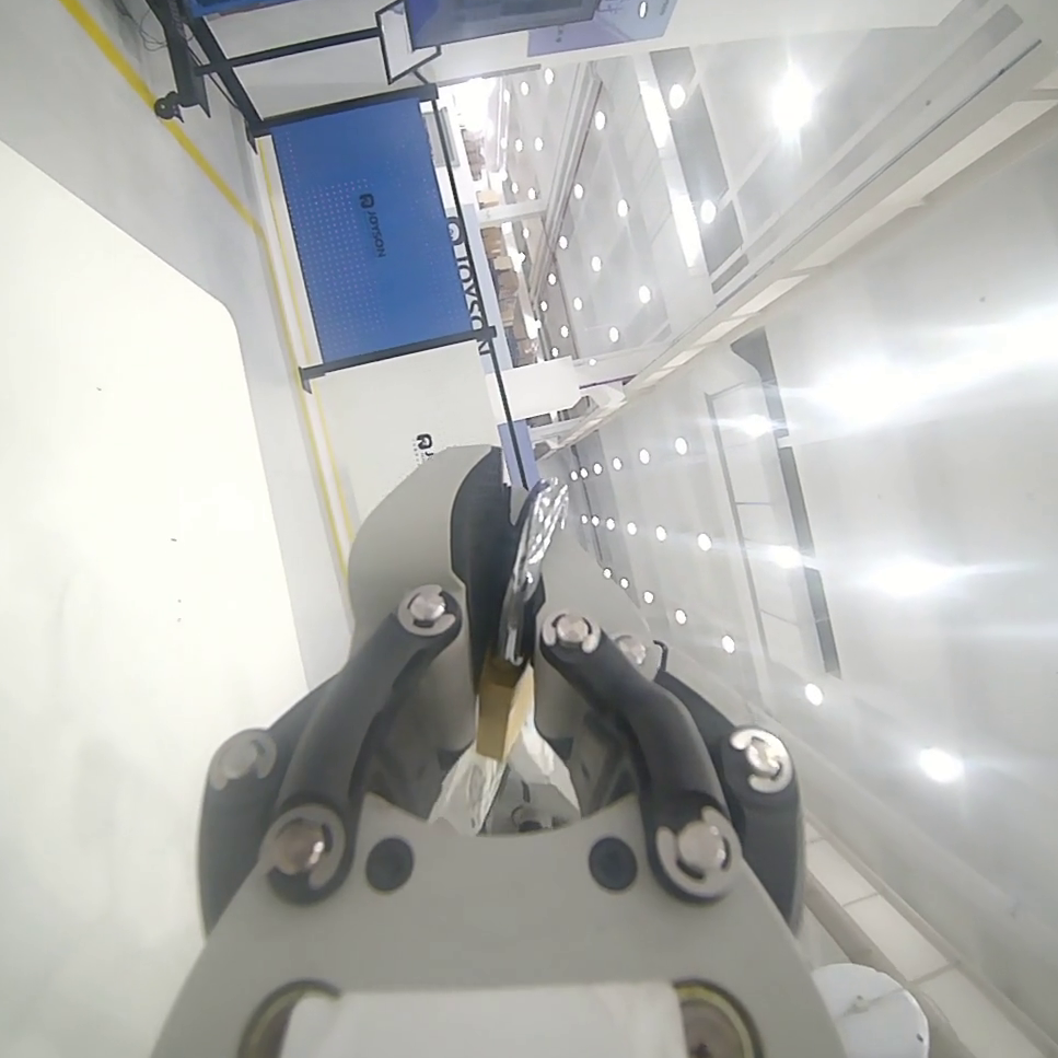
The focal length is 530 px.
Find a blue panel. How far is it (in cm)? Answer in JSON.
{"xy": [370, 243], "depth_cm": 323.7}
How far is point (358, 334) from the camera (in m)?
3.256
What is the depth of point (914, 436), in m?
3.902
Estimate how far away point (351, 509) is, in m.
3.291
